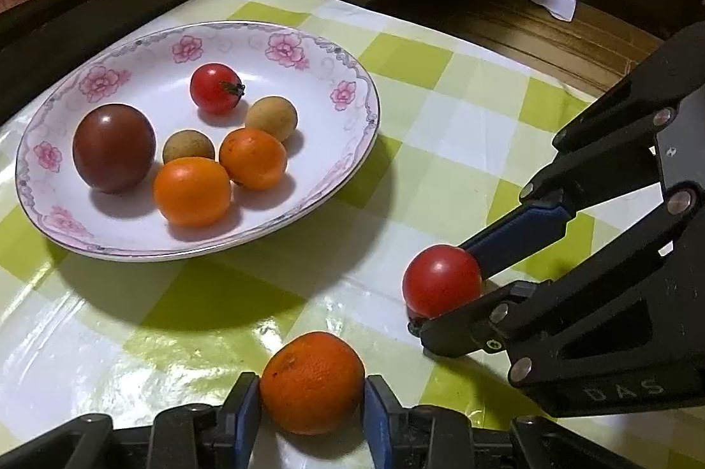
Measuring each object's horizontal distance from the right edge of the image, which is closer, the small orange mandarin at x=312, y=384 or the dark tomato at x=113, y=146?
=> The small orange mandarin.
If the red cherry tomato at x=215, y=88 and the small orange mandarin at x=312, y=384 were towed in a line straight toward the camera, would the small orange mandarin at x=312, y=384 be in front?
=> Yes.
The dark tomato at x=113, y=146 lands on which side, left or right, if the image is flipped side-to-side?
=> Right.
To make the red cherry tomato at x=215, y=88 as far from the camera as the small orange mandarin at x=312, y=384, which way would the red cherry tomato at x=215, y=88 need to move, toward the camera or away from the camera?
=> Toward the camera.
